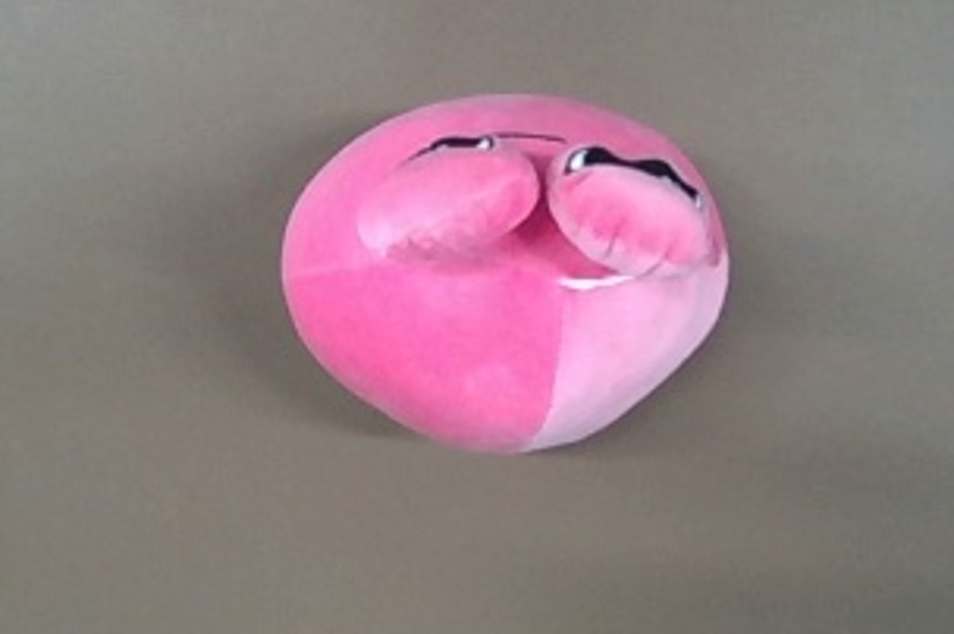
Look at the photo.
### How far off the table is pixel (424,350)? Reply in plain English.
It's 5.1 inches up.

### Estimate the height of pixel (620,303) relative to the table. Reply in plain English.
Its height is 5.7 inches.

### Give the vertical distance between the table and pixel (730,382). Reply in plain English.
Its height is 0.0 inches.

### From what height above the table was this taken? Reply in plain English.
The camera is at 22.7 inches.

